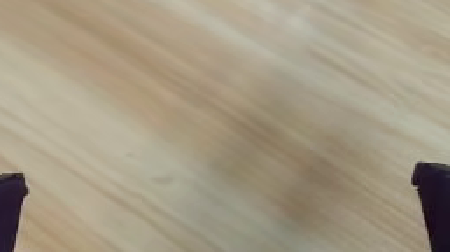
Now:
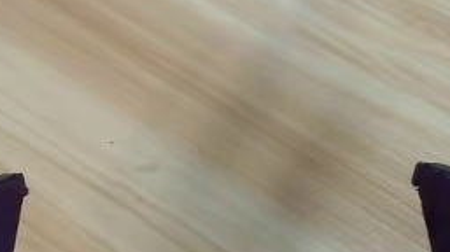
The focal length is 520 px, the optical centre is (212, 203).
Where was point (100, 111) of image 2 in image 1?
[120, 124]
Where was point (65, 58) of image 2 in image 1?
[88, 75]
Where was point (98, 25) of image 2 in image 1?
[120, 44]
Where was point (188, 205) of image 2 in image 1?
[201, 216]
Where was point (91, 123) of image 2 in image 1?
[111, 136]
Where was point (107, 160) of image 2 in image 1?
[125, 171]
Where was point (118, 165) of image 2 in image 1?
[135, 176]
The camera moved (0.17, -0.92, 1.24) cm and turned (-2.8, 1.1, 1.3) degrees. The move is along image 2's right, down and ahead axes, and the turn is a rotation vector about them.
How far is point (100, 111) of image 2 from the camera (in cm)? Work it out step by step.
Same point in image 1: (120, 124)
Lens distortion: small
With the camera's turn undone = (120, 124) rotated by (2.8, -1.1, -1.3) degrees = (107, 100)
Parallax in y = 100 − 111 = -11 px
Pixels from centre = 100 − 203 = -103 px
Depth = (focal length × move down − pixels from centre × move ahead) / parallax = (520 × (-0.92) − (-103) × 1.24) / (-11) = (-478.4 − (-127.72)) / (-11) = -350.68 / (-11) = 31.9 cm
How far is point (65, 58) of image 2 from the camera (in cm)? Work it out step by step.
Same point in image 1: (88, 75)
Lens distortion: small
With the camera's turn undone = (88, 75) rotated by (2.8, -1.1, -1.3) degrees = (72, 50)
Parallax in y = 50 − 58 = -8 px, too small to triangulate
Depth ≈ 33.4 cm
